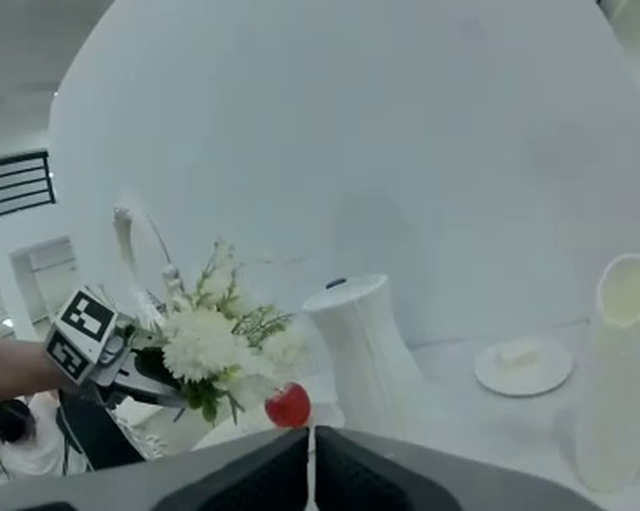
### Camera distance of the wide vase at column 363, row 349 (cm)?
20.1

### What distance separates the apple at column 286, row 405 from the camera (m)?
0.393

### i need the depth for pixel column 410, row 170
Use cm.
49.1

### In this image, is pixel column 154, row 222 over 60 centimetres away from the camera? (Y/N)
Y

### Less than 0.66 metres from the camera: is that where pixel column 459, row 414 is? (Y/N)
Y

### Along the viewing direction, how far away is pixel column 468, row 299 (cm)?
48.0

